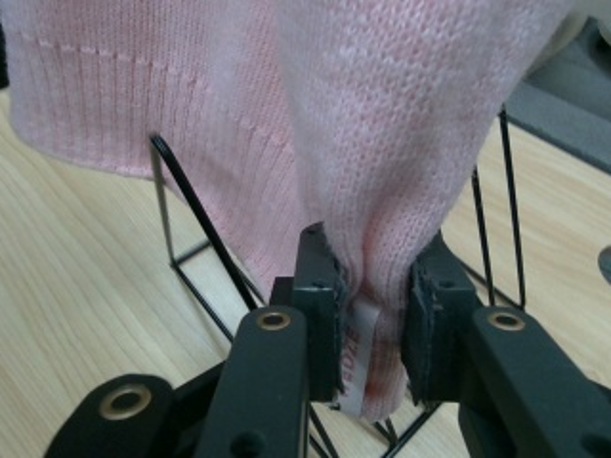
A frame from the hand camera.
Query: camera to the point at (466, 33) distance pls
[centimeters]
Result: 6
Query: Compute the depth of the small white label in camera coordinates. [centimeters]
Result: 10
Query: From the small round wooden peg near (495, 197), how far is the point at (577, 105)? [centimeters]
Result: Not in view
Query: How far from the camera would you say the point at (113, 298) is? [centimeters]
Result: 29
